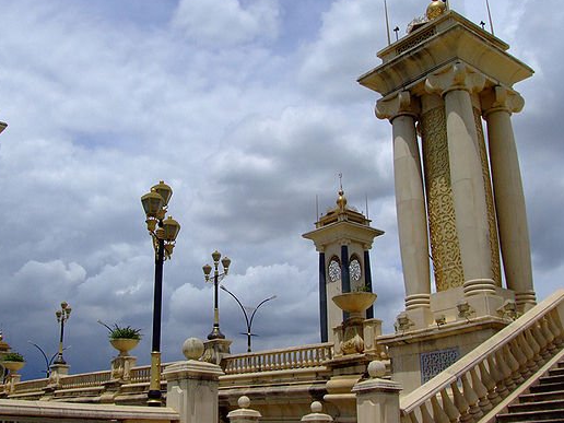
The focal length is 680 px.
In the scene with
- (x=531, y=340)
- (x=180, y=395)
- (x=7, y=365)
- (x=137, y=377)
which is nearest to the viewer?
(x=180, y=395)

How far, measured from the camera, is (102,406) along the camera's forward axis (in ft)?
29.4

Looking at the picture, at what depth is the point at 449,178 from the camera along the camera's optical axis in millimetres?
18953

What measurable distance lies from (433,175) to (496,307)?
433cm

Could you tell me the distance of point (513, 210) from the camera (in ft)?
62.9

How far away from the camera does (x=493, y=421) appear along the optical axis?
461 inches

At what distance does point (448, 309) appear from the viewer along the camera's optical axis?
17.8 metres

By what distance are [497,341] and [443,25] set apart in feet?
32.1

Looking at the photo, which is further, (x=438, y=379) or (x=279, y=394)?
(x=279, y=394)

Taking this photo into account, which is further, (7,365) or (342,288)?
(7,365)

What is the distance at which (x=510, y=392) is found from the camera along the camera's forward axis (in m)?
12.7

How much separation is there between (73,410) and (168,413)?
142 centimetres

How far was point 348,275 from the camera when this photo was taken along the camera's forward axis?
36.6 m

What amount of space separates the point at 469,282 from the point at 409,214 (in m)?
2.78

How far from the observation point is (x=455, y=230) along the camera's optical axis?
18.5 m

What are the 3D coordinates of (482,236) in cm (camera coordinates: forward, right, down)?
(1761, 506, 63)

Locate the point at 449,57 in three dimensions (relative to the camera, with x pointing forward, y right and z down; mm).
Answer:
(19031, 4616, -4259)

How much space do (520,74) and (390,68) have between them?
3.90 meters

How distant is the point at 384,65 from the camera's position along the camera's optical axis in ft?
67.0

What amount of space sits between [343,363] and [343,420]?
1915mm

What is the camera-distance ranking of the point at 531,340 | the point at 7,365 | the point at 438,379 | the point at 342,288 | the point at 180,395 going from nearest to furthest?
the point at 180,395, the point at 438,379, the point at 531,340, the point at 342,288, the point at 7,365

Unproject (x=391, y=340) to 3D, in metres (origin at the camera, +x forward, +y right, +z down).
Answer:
(17.44, 2.75, 3.24)
